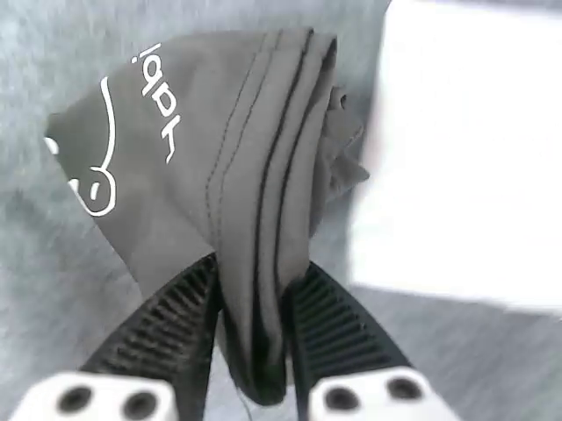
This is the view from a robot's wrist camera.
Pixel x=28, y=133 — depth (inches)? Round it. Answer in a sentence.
The range from the camera to pixel x=28, y=133 is 9 inches.

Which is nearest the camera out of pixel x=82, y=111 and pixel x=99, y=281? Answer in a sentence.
The nearer to the camera, of pixel x=82, y=111 and pixel x=99, y=281, is pixel x=82, y=111.

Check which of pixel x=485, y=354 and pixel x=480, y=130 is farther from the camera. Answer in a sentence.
Measured from the camera, the farther of pixel x=485, y=354 and pixel x=480, y=130 is pixel x=485, y=354.

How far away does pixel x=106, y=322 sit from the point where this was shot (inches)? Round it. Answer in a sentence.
Pixel x=106, y=322 sits 10 inches from the camera.

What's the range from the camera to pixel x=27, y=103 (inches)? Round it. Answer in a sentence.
The camera depth at pixel x=27, y=103 is 9 inches.

